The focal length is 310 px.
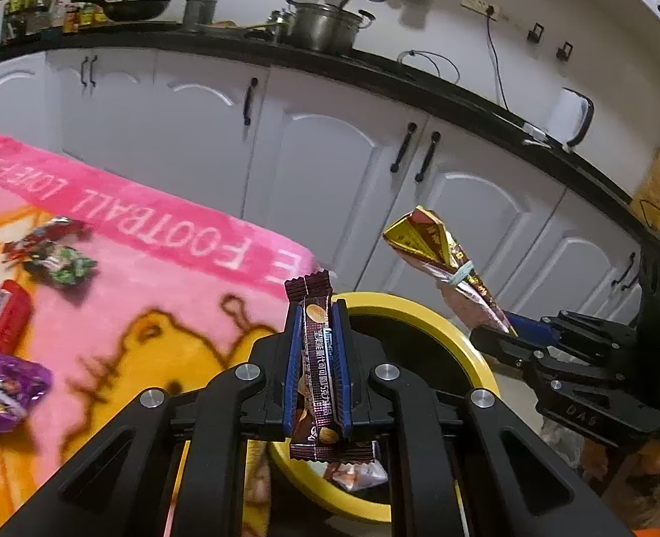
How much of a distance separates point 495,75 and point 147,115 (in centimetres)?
124.5

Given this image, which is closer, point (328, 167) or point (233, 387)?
point (233, 387)

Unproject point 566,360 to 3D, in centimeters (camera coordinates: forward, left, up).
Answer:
(14.6, -14.9, -6.2)

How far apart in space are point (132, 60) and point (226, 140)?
46.1 cm

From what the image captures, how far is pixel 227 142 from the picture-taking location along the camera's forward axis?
0.755 metres

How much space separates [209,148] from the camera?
2.562ft

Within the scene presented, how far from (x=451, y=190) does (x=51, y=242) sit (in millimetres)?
741

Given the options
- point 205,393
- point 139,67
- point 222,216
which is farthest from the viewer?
point 139,67

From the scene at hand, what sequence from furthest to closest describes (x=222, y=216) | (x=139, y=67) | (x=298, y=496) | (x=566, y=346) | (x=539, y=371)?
1. (x=139, y=67)
2. (x=222, y=216)
3. (x=298, y=496)
4. (x=566, y=346)
5. (x=539, y=371)

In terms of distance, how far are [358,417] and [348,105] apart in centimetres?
68.3

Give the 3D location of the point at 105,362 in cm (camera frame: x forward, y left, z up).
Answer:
(17.1, 15.9, -7.2)

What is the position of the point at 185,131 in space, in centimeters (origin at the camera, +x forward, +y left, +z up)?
(76.6, 42.2, 39.6)

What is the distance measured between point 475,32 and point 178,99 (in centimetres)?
106.5

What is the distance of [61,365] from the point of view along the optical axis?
152 mm

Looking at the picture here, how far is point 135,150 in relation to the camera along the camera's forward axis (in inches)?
33.73

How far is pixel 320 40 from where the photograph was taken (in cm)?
78.4

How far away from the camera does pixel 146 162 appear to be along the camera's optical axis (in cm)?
87.3

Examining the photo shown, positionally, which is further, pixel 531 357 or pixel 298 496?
pixel 298 496

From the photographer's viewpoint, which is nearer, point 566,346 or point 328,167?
point 566,346

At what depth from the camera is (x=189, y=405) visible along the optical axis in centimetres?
7.3

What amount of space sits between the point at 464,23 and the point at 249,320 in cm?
122.3

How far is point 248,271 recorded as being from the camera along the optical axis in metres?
0.287

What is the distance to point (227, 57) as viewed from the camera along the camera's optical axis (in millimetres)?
608
